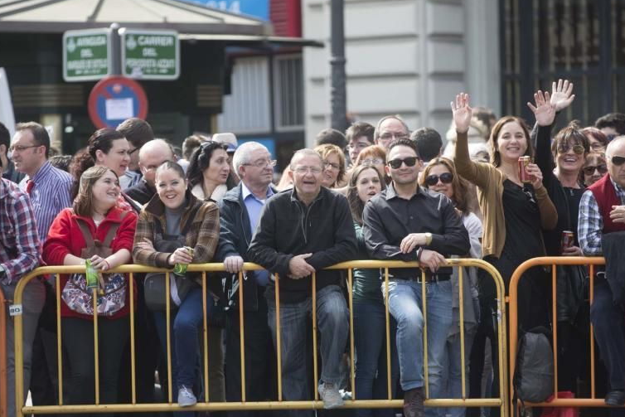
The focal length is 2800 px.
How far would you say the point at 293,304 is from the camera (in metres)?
17.0

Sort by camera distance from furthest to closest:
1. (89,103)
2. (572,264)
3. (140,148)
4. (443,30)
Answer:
(443,30) > (89,103) > (140,148) > (572,264)

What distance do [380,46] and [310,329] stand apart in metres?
19.2

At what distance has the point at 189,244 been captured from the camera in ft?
55.9

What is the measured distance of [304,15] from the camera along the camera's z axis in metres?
38.6

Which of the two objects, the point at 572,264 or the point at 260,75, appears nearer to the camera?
the point at 572,264

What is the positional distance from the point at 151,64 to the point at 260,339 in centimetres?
1013

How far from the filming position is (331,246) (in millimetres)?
16982

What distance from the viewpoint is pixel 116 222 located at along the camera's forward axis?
1730 cm

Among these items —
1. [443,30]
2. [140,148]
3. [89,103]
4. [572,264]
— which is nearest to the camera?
[572,264]

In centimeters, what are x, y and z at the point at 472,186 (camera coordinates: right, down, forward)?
(105, -15, 1835)

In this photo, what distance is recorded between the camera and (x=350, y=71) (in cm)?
3653

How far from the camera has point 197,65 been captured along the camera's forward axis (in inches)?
1287

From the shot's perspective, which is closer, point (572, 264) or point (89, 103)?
point (572, 264)

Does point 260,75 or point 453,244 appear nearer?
point 453,244

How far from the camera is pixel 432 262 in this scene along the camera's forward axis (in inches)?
656

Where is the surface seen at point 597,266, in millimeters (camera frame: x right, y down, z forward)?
(1710, 348, 16775)

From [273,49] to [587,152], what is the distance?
15538mm

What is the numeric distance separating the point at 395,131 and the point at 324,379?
427 centimetres

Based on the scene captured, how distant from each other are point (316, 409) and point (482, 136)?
7305mm

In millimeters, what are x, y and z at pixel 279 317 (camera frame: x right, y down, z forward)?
(-199, 660, 16999)

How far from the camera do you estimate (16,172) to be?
20.4 metres

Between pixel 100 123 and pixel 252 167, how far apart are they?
368 inches
